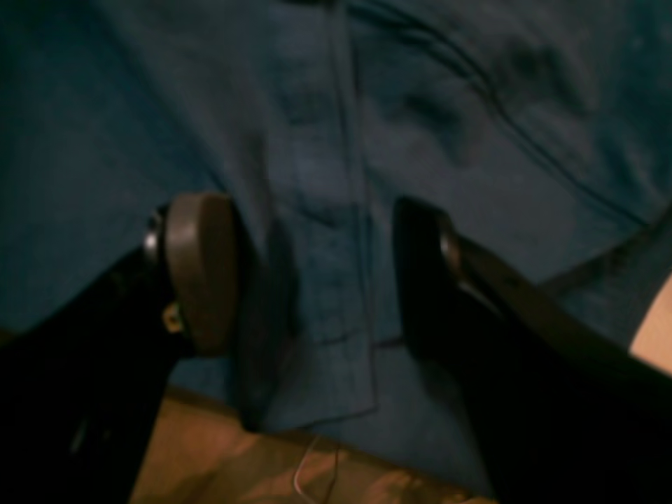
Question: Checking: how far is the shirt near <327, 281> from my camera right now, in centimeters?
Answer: It's about 11 centimeters away.

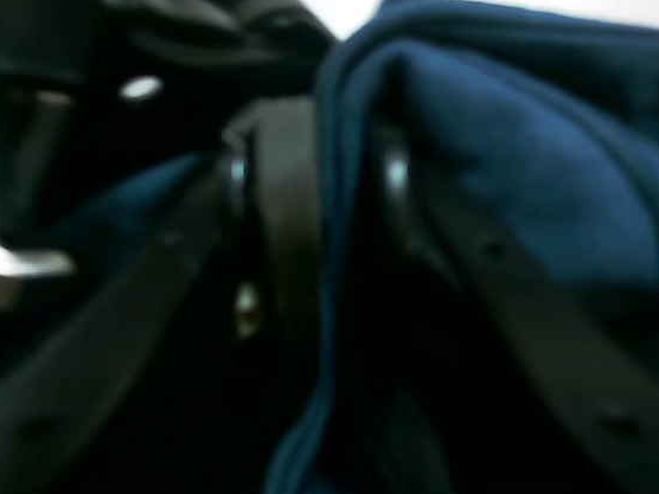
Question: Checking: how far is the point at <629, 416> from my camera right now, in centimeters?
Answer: It's about 6 centimeters away.

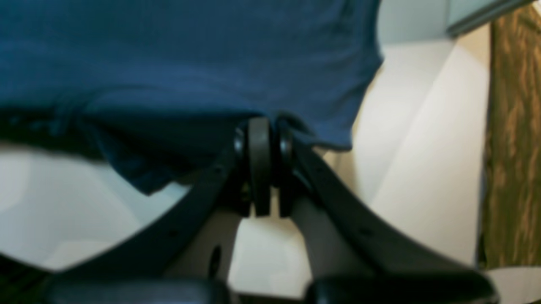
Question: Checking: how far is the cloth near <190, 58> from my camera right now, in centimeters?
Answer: It's about 21 centimeters away.

